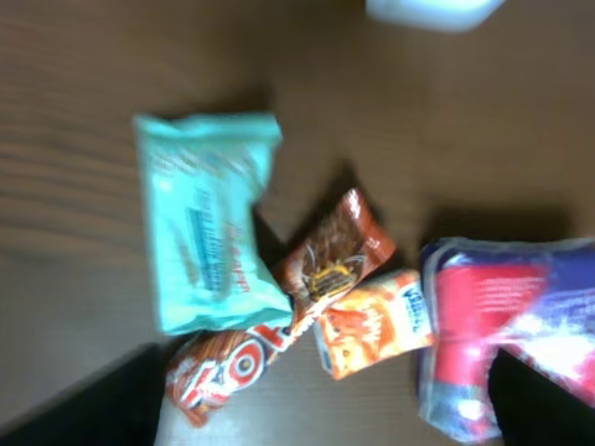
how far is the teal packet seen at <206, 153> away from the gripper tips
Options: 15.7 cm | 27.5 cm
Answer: 15.7 cm
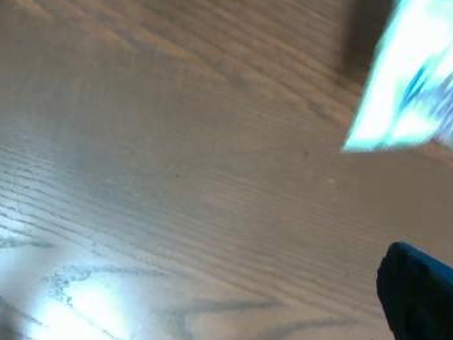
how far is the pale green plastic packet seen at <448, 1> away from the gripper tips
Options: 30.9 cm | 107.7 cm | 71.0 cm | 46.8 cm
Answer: 30.9 cm
